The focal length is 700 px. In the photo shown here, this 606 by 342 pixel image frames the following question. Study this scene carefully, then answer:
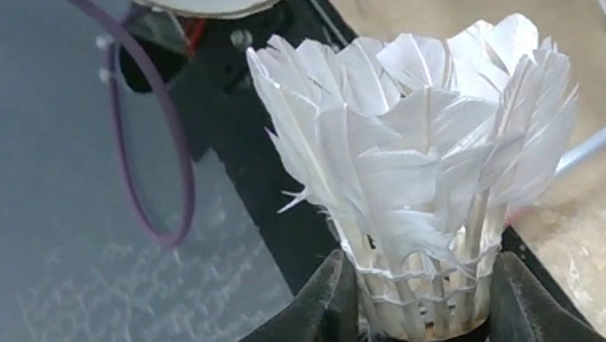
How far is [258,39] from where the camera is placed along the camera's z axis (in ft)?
1.517

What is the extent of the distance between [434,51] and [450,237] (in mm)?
36

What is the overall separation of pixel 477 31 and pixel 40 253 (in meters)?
0.510

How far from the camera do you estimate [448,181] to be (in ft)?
0.368

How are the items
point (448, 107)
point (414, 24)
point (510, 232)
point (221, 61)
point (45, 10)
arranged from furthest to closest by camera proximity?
point (45, 10) > point (221, 61) > point (414, 24) > point (510, 232) > point (448, 107)

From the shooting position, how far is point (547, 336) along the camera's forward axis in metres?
0.090

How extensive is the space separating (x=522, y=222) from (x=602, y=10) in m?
0.110

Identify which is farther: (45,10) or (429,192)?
(45,10)

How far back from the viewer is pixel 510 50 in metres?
0.128

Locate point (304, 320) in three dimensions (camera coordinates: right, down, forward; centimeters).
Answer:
(0.1, 2.2, 10.3)

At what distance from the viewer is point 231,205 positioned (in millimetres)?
452

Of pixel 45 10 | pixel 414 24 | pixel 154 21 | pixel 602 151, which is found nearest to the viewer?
pixel 602 151

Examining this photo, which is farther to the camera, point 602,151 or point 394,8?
point 394,8

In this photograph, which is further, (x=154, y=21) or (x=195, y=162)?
(x=154, y=21)

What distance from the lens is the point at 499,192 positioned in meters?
0.118

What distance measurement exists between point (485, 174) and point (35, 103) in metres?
0.570

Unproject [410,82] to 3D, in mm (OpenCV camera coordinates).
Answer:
(20, -16, 126)

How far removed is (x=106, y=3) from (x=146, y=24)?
56mm

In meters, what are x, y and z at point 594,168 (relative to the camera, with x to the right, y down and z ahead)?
(0.135, -0.001, 0.306)

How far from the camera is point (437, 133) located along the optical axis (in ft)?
0.367

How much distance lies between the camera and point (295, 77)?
0.129 metres

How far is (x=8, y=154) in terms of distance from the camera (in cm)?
63.7

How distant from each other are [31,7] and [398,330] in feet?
2.000
